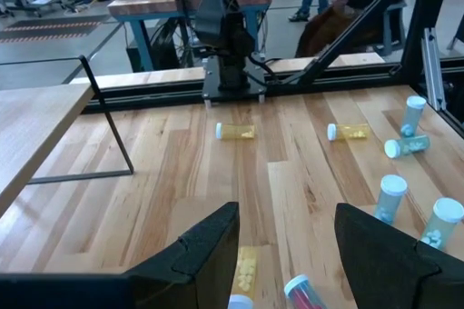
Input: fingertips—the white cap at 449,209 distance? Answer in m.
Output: 0.242
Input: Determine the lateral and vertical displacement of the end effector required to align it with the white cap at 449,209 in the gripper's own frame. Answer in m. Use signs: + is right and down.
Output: 0.166, 0.081
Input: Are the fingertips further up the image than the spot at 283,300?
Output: yes
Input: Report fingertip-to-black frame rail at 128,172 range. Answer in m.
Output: 0.396
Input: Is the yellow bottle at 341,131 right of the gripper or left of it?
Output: right
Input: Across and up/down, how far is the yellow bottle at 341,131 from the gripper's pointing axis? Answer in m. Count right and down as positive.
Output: 0.110, 0.054
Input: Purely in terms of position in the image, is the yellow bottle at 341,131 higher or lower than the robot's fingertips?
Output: higher
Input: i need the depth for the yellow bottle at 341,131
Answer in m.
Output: 0.472
